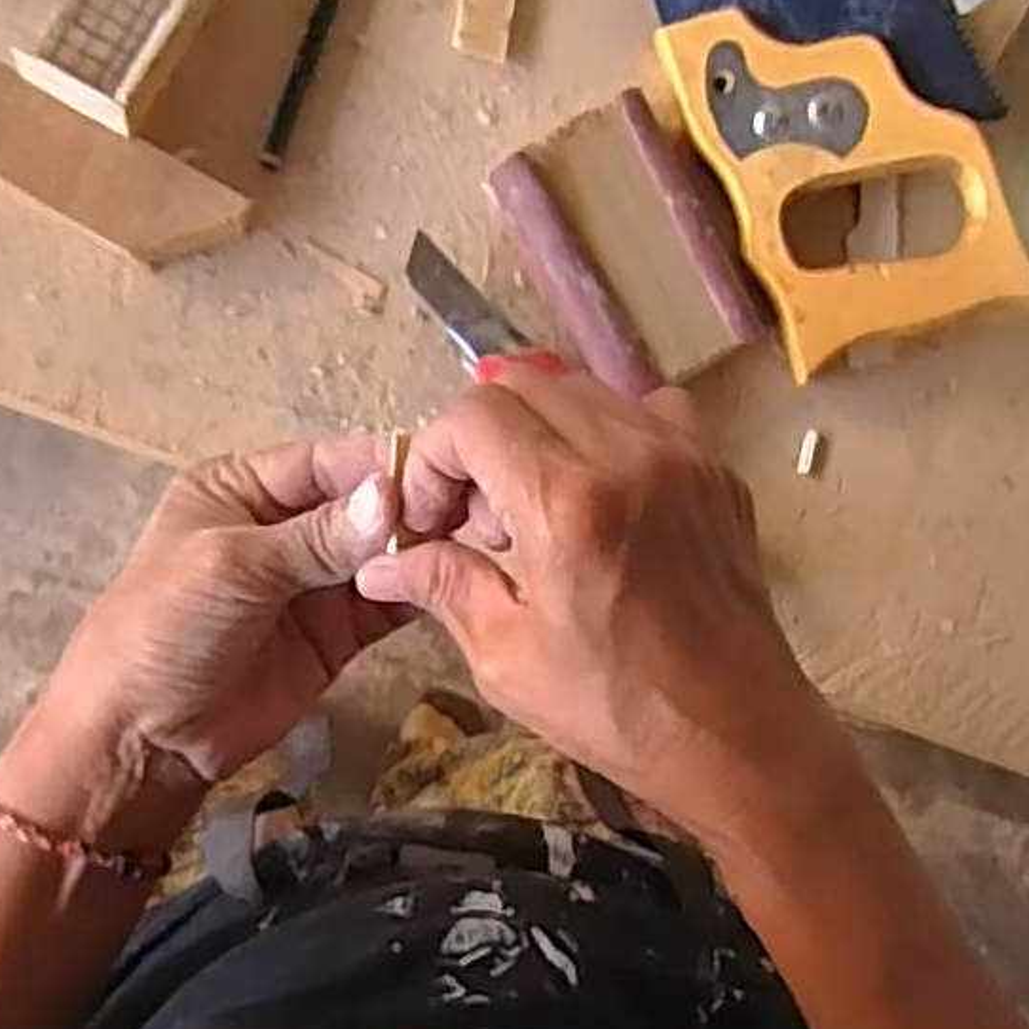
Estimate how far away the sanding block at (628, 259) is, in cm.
43.9
